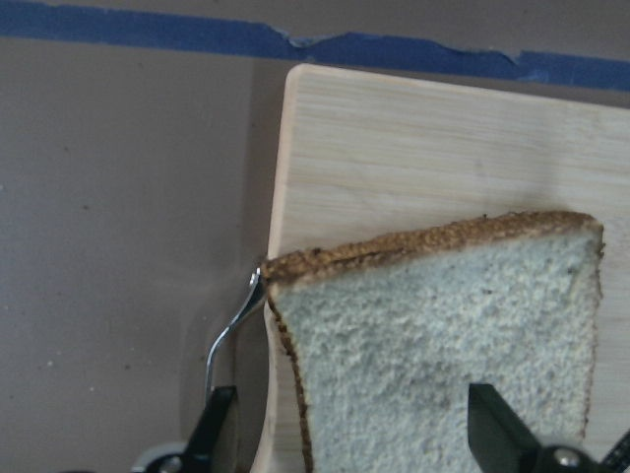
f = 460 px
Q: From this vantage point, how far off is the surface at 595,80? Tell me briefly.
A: Somewhere near 157mm.
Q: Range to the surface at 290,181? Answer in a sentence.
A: It's about 143mm away.
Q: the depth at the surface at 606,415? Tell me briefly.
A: Close to 186mm.
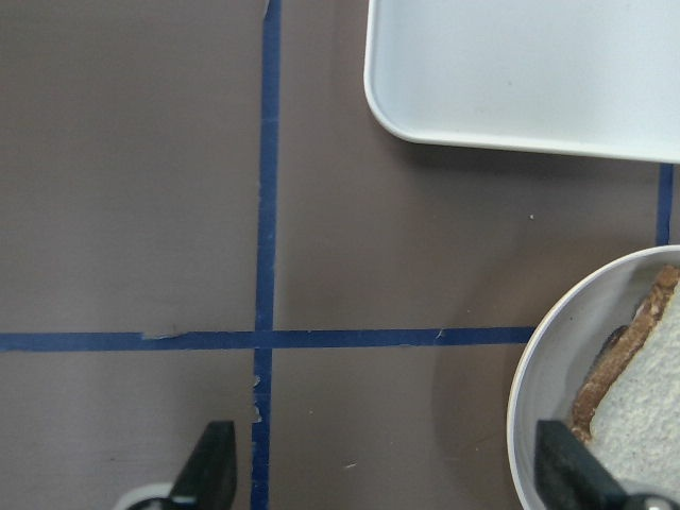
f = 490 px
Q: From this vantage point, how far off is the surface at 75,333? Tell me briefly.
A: Somewhere near 262mm.
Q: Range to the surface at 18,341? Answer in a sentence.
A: It's about 258mm away.
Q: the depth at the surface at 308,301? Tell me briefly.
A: Close to 276mm.
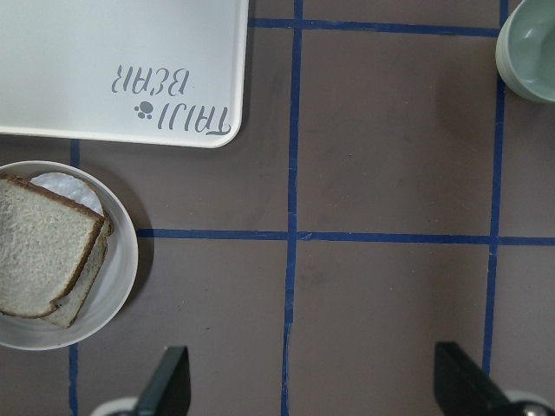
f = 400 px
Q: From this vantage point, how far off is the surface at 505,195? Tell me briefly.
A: Somewhere near 470mm.
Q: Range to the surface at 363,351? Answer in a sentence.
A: It's about 473mm away.
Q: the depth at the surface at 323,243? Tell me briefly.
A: Close to 465mm.
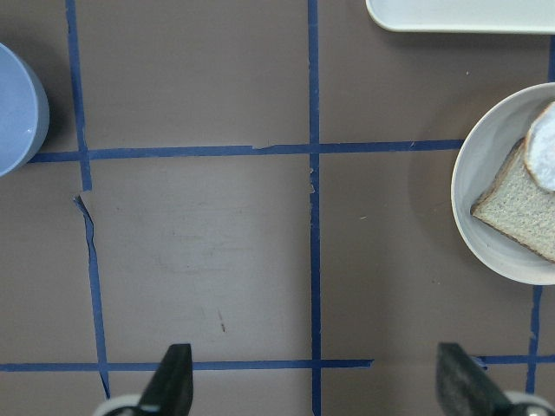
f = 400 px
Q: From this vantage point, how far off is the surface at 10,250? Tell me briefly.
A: Somewhere near 437mm.
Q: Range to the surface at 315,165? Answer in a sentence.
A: It's about 419mm away.
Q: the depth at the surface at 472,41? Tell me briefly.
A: Close to 399mm.
